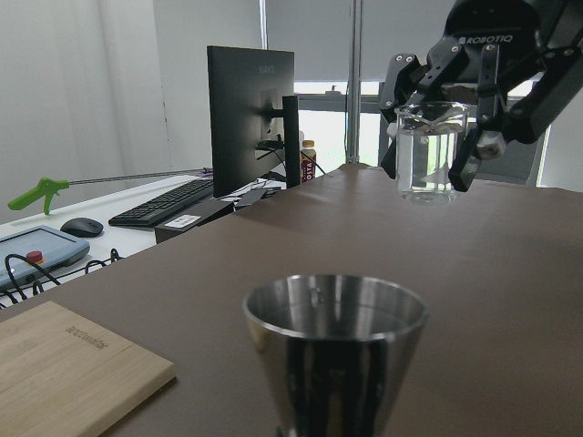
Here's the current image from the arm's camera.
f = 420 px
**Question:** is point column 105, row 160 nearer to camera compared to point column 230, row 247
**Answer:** no

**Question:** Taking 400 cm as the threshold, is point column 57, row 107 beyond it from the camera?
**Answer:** no

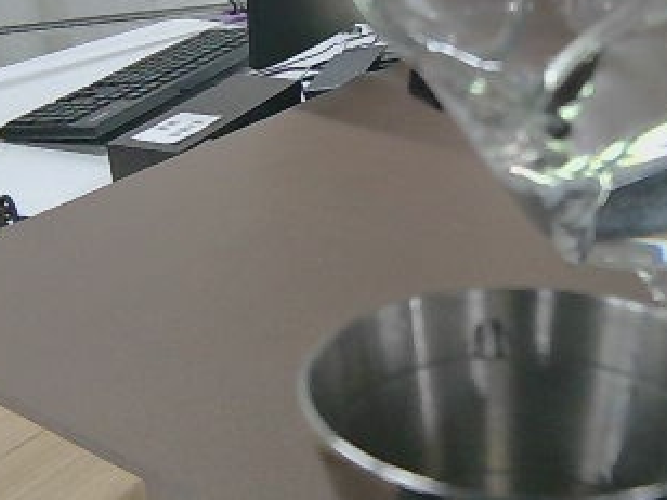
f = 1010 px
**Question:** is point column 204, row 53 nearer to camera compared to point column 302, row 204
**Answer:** no

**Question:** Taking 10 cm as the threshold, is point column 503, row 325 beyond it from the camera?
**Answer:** yes

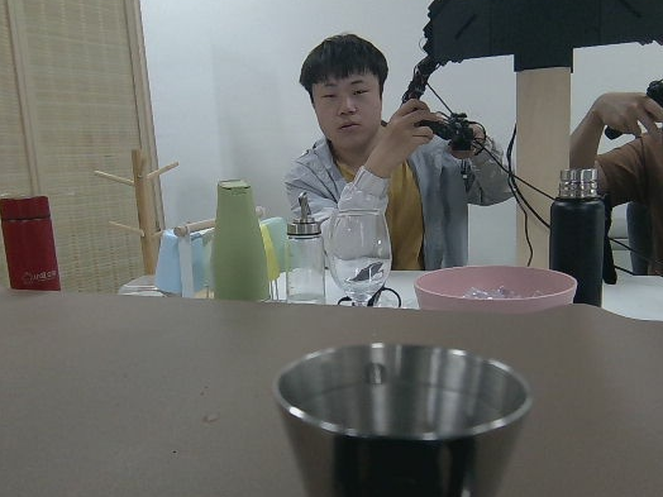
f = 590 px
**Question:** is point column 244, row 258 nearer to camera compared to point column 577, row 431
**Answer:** no

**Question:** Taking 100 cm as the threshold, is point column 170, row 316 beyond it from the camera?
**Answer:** no

